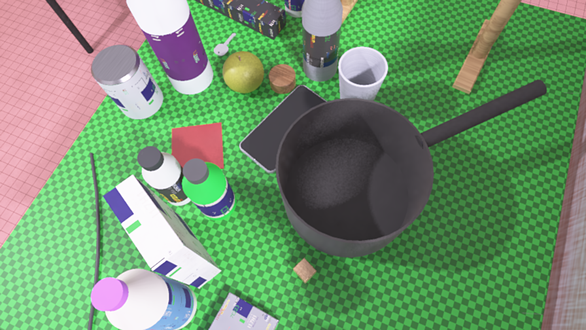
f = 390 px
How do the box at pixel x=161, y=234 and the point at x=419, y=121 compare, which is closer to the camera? the box at pixel x=161, y=234
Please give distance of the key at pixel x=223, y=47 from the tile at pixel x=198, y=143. 0.198m
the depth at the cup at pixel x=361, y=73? 0.628m
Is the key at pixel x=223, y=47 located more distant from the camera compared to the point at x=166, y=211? yes
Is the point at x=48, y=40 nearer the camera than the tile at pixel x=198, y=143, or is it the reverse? the tile at pixel x=198, y=143
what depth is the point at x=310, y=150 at 0.632m
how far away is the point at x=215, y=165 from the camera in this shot 0.524m
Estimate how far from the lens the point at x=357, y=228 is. 0.580m
